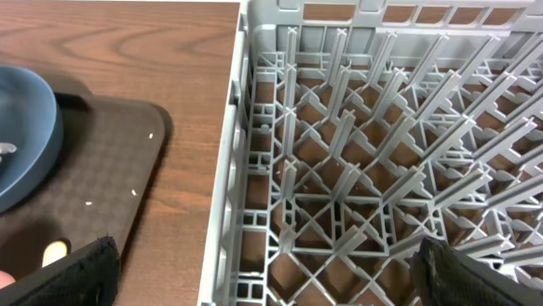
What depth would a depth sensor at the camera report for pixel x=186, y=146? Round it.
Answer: 36 cm
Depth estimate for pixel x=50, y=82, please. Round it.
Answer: 41 cm
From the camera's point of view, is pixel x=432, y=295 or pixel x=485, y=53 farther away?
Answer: pixel x=485, y=53
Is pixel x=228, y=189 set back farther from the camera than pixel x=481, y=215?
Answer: nope
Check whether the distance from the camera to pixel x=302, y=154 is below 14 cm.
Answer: nope
